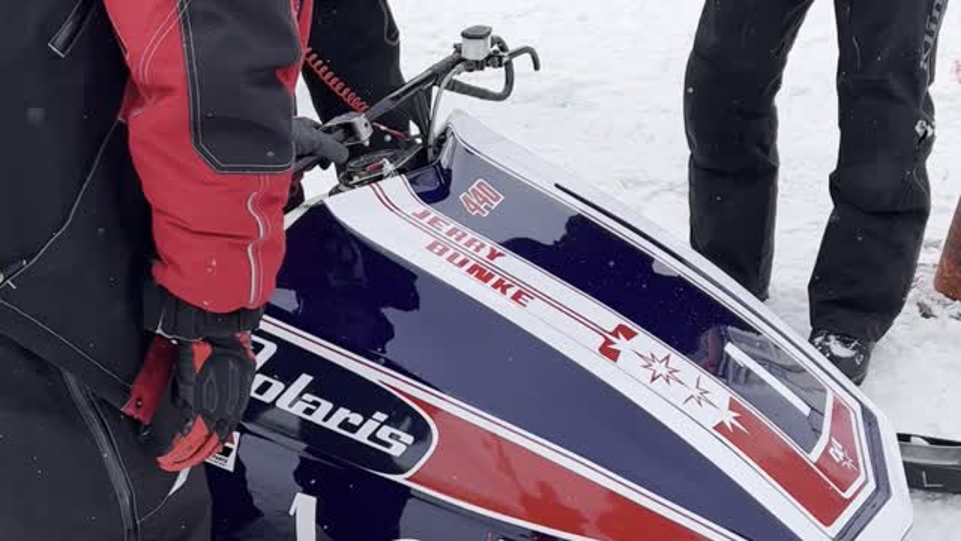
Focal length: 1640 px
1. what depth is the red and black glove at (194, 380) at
It's about 1.78 metres away.
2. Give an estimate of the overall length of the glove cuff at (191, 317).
It's about 0.12 metres long.
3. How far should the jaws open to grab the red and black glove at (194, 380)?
It measures about 0.12 metres.
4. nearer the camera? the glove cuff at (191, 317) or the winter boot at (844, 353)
The glove cuff is closer.
